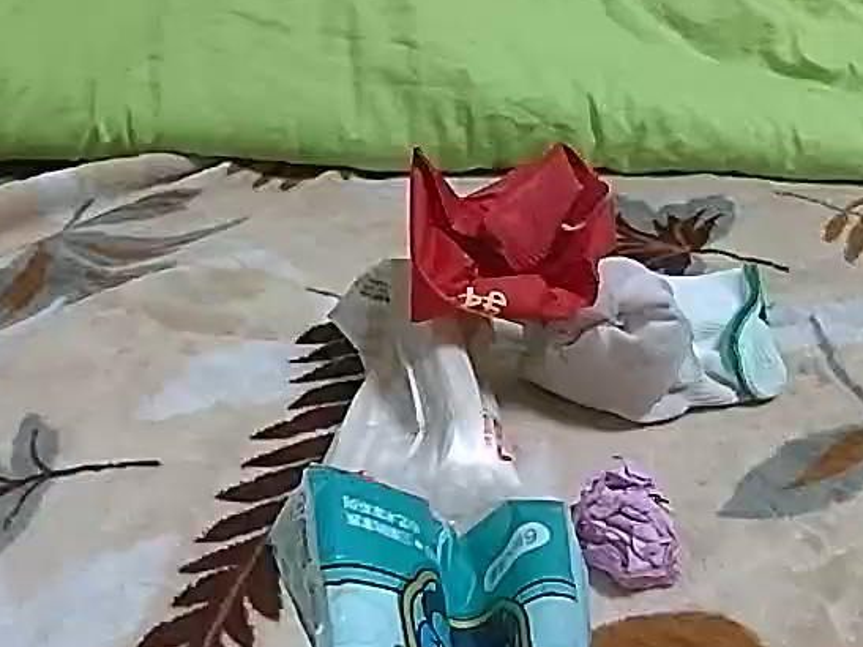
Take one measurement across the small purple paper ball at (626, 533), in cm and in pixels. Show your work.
True span ≈ 3.4 cm
Edge pixels: (609, 467), (643, 592)
Span in pixels = √((643 − 609)² + (592 − 467)²) = 130 px
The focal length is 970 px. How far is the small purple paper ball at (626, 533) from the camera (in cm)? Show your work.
Distance from the camera = focal length × true span ÷ span in pixels = 970 × 3.4 ÷ 130 = 25.4 cm
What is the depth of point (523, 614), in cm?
12.2
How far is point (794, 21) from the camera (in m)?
0.558
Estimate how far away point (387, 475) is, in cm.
26.2
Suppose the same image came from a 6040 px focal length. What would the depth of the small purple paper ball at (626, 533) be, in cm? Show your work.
Distance from the camera = focal length × true span ÷ span in pixels = 6040 × 3.4 ÷ 130 = 158.0 cm
